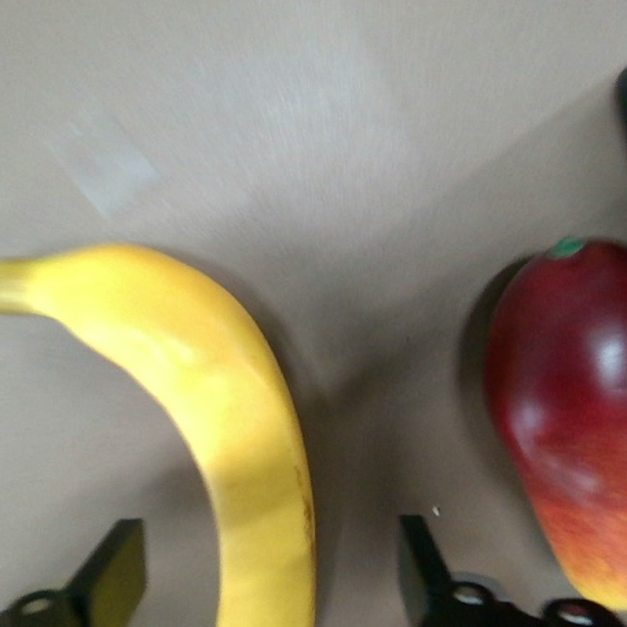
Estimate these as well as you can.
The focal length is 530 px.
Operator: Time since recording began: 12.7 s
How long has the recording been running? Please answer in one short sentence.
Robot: The recording has been running for 12.7 s.
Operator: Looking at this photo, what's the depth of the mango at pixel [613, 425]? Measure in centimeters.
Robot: 14.1
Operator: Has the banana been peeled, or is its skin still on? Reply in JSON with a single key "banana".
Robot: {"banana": "unpeeled"}
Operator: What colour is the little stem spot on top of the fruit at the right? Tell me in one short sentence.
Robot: The little stem spot is green.
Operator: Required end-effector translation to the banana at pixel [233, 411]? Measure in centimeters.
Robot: left: 1.2, up: 4.0, back: 0.1
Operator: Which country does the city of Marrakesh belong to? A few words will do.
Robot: Morocco, in North Africa
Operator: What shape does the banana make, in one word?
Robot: Curved
